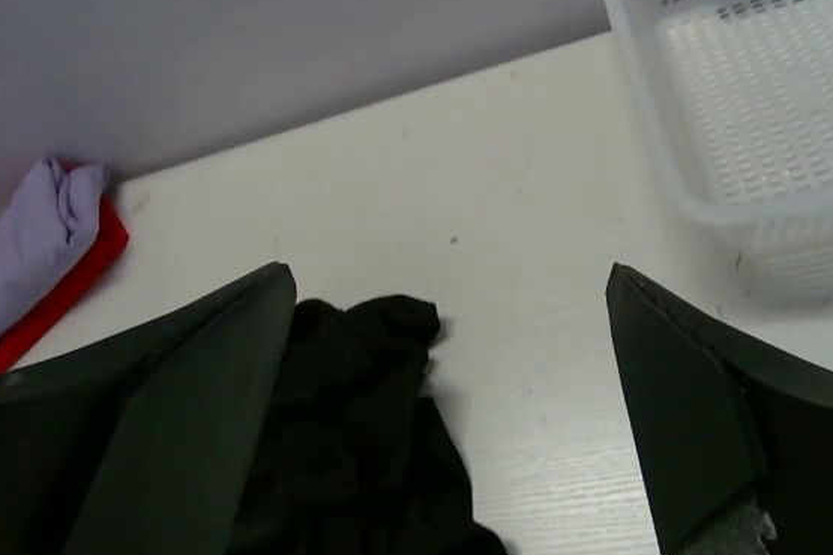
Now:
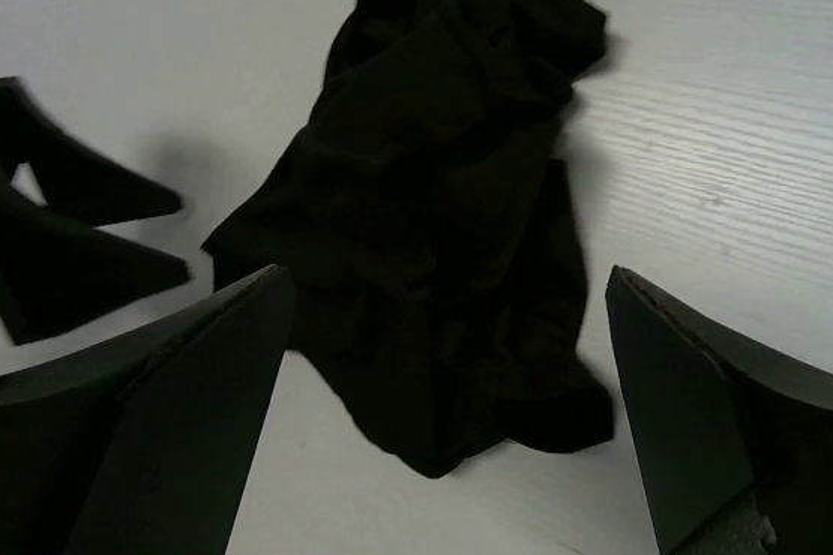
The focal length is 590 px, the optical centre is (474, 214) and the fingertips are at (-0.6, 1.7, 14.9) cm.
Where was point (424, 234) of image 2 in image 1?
[344, 447]
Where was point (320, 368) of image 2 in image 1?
out of view
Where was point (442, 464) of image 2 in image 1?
out of view
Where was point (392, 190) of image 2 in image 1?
[320, 418]
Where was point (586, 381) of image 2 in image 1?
[483, 531]
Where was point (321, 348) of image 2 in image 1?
out of view
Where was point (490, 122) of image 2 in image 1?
[374, 367]
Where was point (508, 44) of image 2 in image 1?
[381, 330]
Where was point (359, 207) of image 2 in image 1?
[299, 439]
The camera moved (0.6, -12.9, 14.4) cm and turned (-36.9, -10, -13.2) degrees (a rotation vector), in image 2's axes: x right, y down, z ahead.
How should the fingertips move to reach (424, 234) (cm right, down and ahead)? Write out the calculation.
Match in image 1: (344, 447)
Lens distortion: small
Without the rotation = (344, 447) rotated by (36.9, 10, 13.2) degrees = (450, 31)
Shift in y = 31 - 234 = -203 px
Pixels from centre = 31 - 214 = -183 px
Depth = (focal length * move down - pixels from centre * move ahead) / shift = (590 * (-12.9) - (-183) * 14.4) / (-203) = (-7611 - (-2635.2)) / (-203) = -4975.8 / (-203) = 24.5 cm
Right of the camera = (x - centre x) * depth / focal length = (424 - 474) * 24.5 / 590 = -2.1 cm
Down from the camera = (y - centre y) * depth / focal length = (234 - 214) * 24.5 / 590 = 0.8 cm
From the fingertips = (right, down, depth) - fingertips = (-2.1, 0.8, 24.5) - (-0.6, 1.7, 14.9) = (-1.5, -0.9, 9.6) cm
Would closing now pinch that exact spot? no
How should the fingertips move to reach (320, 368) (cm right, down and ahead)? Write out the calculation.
Match in image 1: out of view, so can't triangulate
Estimated depth: about 33.8 cm
Right of the camera = (x - centre x) * depth / focal length = (320 - 474) * 33.8 / 590 = -8.8 cm
Down from the camera = (y - centre y) * depth / focal length = (368 - 214) * 33.8 / 590 = 8.8 cm
From the fingertips = (right, down, depth) - fingertips = (-8.8, 8.8, 33.8) - (-0.6, 1.7, 14.9) = (-8.2, 7.1, 18.9) cm
Would closing now pinch that exact spot? no
